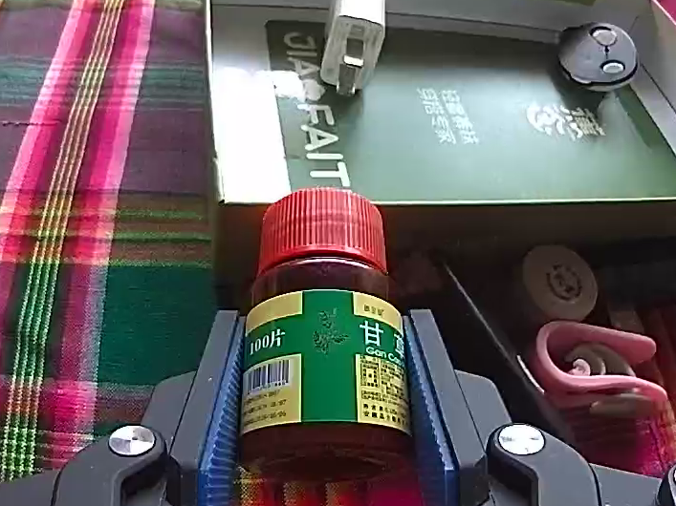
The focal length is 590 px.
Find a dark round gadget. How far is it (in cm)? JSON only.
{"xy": [598, 52], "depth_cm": 25.9}
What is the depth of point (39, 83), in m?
0.21
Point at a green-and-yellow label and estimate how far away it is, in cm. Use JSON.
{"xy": [325, 339], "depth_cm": 9.9}
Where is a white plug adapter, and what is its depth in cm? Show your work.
Position in the image: (358, 29)
Endpoints: (327, 25), (385, 35)
Size in pixels = sqrt((385 - 327)^2 + (35 - 25)^2) = 59 px
Actual size ≈ 2.1 cm
Depth = focal length * actual size / size in pixels = 590 * 2.1 / 59 = 21.0 cm
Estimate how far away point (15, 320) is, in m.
0.15
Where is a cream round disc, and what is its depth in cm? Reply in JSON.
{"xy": [558, 284], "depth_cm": 16.4}
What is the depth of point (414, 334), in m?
0.11
